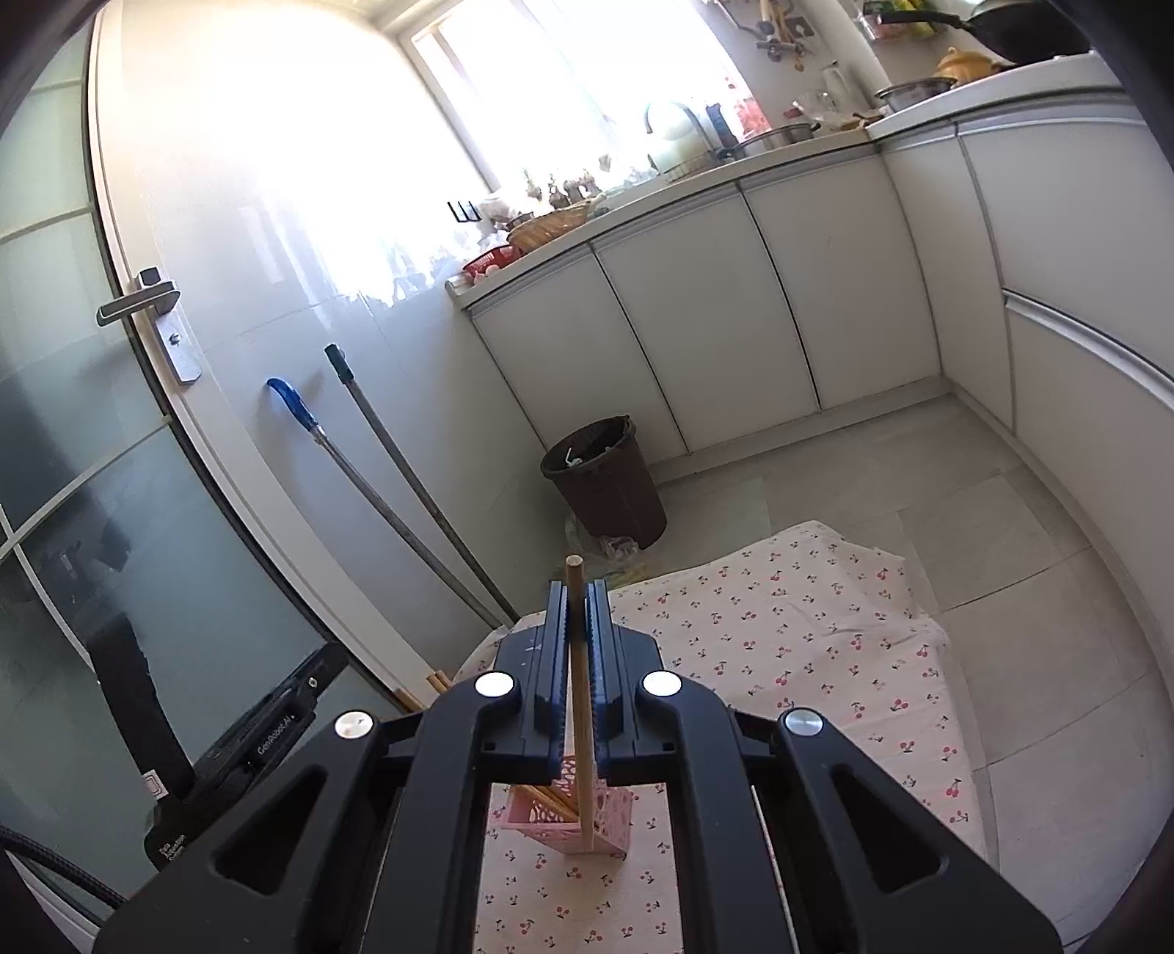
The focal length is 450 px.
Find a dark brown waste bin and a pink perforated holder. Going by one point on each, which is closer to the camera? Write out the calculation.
Dark brown waste bin: at (609, 488), depth: about 106.6 cm
Pink perforated holder: at (527, 816), depth: about 31.1 cm
Depths: 31.1 < 106.6
Answer: pink perforated holder
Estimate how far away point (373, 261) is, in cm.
89.6
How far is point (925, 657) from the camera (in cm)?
32.0
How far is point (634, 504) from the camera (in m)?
1.102
